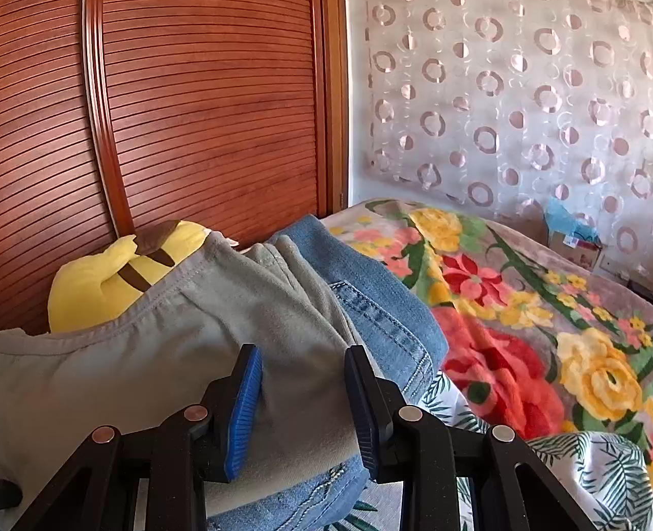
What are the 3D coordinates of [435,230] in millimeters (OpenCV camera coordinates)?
(345, -113, 971)

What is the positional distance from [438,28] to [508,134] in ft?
2.247

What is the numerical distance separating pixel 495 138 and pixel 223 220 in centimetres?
141.3

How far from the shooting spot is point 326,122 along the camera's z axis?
104.2 cm

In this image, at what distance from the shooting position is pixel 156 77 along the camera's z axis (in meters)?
0.548

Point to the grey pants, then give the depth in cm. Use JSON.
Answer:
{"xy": [141, 365], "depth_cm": 13.2}

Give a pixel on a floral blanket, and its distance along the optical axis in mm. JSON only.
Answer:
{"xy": [533, 324], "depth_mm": 656}

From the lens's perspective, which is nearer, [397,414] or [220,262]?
[397,414]

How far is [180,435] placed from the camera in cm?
6.5

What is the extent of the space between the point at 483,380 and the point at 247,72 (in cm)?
92.1

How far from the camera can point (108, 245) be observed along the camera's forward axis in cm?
62.0

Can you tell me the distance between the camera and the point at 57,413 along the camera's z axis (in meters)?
0.104

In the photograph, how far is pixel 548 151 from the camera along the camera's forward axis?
4.076ft

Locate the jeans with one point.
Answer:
(386,304)

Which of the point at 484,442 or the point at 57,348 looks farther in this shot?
the point at 57,348

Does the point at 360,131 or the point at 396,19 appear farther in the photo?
the point at 360,131

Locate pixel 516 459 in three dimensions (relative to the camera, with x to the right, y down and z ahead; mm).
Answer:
(47, 46, 57)

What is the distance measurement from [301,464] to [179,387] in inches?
2.57

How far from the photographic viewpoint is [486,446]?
0.067 metres

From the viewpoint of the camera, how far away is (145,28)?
471 mm
